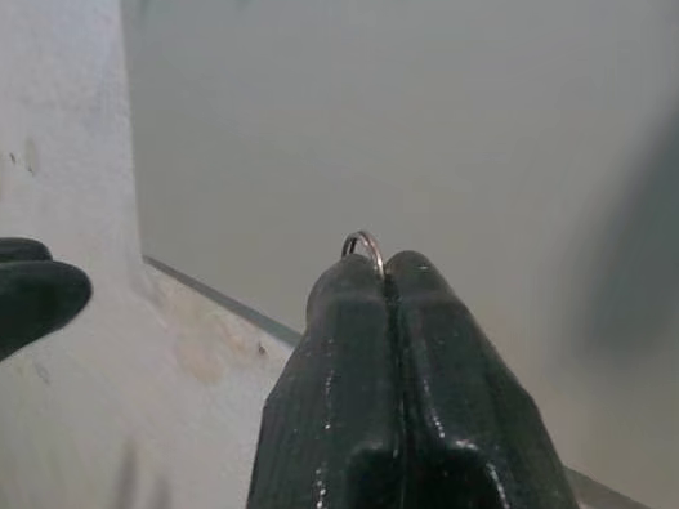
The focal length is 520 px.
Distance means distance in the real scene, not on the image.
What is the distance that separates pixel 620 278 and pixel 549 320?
0.016 metres

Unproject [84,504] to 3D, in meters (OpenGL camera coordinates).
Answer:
(-0.199, -0.195, -0.407)

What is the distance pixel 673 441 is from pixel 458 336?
57 mm

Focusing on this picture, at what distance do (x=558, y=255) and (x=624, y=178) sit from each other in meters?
0.019

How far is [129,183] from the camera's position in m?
0.228

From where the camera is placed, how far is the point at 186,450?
25.1 cm

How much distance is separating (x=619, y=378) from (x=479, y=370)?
5.0cm

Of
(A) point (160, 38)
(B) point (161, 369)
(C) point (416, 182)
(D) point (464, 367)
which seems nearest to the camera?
(D) point (464, 367)

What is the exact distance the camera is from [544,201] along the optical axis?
10.0 centimetres

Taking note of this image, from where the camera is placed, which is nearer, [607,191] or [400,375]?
[400,375]

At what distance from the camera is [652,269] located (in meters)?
0.090

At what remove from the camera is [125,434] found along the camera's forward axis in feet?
1.006

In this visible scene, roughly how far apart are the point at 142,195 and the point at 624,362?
19.0 cm

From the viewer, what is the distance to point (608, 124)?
0.295ft

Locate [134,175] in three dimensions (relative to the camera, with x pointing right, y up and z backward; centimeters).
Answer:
(-8.8, 3.4, -22.3)

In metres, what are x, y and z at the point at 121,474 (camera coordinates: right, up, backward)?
(-0.137, -0.139, -0.329)

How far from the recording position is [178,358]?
0.768ft

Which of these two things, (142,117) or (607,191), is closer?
(607,191)

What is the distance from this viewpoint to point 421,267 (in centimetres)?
9.9

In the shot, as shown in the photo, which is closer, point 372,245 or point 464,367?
point 464,367

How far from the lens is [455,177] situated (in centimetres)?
11.3

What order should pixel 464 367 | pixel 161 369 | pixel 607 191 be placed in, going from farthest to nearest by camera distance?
1. pixel 161 369
2. pixel 607 191
3. pixel 464 367
